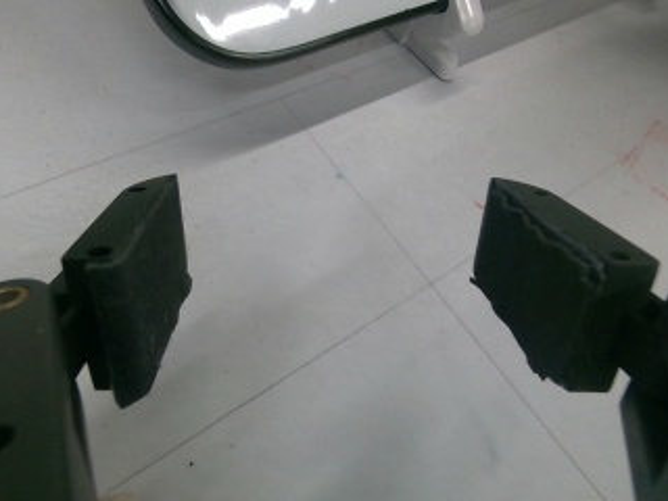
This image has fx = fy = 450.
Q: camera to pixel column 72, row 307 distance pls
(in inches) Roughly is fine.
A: 3 inches.
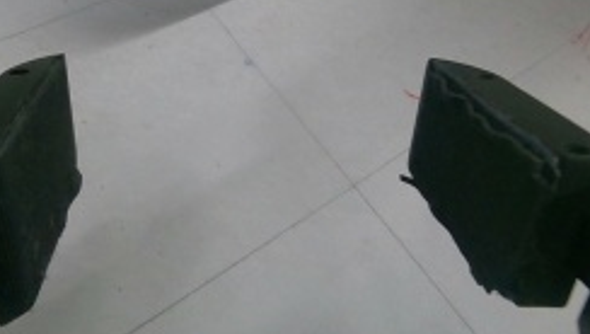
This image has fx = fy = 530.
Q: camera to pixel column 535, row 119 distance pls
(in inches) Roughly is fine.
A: 3 inches.
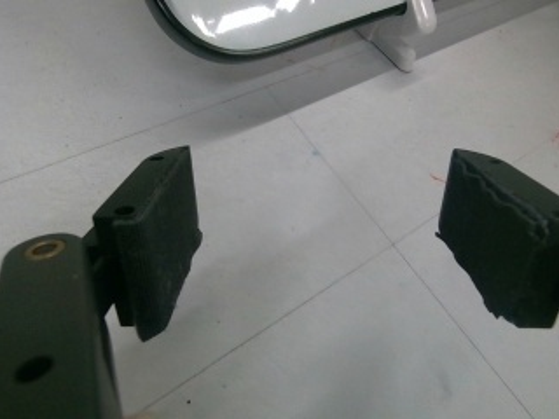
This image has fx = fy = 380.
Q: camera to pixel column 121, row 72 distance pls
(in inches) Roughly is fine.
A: 7 inches.
